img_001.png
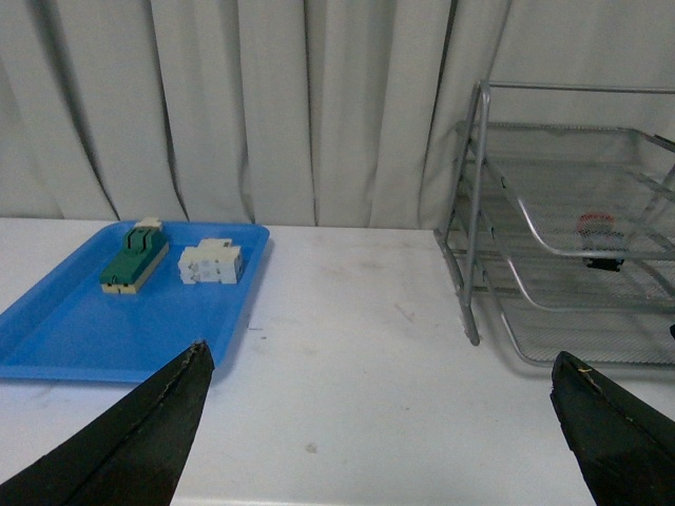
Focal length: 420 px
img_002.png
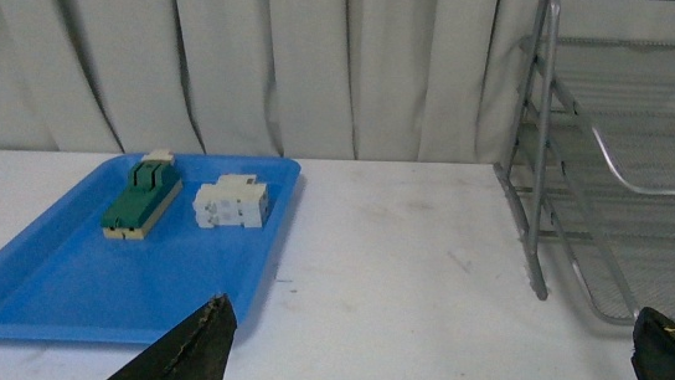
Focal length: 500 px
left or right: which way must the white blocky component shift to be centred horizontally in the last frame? right
